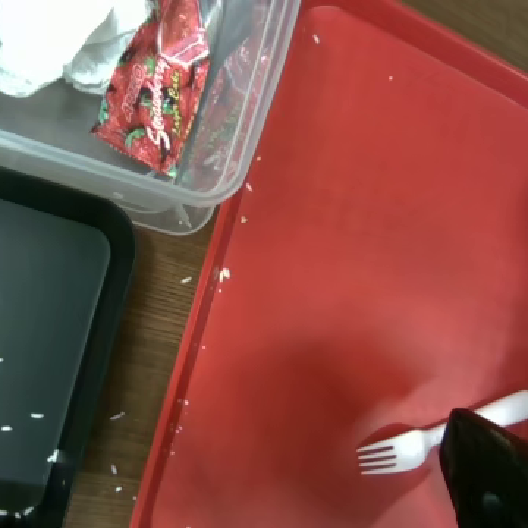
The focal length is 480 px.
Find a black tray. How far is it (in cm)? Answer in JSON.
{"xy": [56, 247], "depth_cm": 26.7}
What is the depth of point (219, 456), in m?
0.29
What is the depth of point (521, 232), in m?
0.37
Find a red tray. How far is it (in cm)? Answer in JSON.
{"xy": [392, 313], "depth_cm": 33.2}
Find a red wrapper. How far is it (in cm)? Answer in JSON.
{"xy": [160, 75], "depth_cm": 27.3}
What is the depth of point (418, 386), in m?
0.34
